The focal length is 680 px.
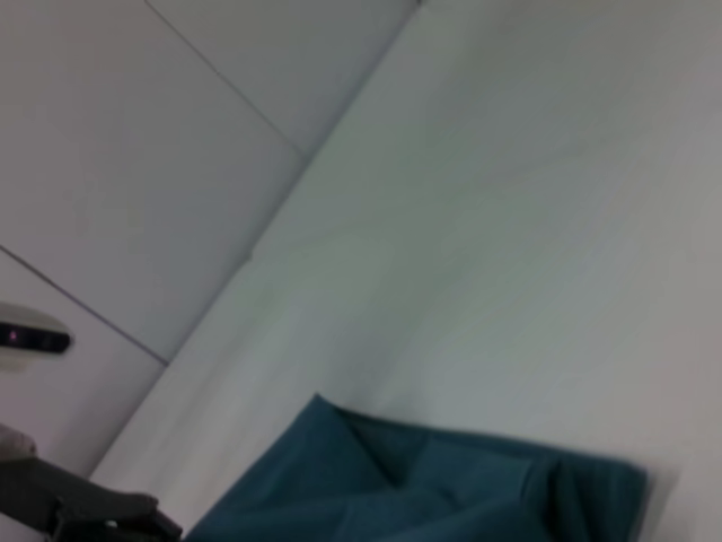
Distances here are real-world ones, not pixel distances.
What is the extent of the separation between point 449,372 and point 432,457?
0.212 ft

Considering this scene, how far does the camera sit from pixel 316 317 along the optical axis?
65.4cm

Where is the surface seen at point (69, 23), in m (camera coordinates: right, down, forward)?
(-0.376, -0.318, 0.873)

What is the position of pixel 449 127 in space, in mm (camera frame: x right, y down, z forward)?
(89, -160, 741)

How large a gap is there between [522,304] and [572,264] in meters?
0.038

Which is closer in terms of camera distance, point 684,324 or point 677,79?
point 684,324

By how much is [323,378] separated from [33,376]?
1.446 ft

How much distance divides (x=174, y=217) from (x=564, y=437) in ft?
2.360

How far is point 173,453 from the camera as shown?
69.0cm

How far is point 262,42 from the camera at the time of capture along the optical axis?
1.048 metres

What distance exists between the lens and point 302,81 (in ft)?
3.568

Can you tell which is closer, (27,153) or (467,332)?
(467,332)

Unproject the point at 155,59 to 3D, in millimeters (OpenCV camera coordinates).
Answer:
(-289, -294, 939)

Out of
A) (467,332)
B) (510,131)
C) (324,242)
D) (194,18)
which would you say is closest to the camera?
(467,332)

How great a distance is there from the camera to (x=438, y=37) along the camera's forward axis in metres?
1.033

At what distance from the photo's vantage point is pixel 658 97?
1.574ft

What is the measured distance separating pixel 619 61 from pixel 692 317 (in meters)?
0.306

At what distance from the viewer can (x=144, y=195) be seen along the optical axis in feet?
2.999

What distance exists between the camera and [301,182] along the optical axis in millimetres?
1056

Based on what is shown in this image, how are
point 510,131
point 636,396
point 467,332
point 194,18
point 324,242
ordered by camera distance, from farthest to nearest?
point 194,18
point 324,242
point 510,131
point 467,332
point 636,396

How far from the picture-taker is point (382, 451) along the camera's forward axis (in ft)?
1.412

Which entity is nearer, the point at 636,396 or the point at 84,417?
the point at 636,396

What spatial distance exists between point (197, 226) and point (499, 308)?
2.007ft
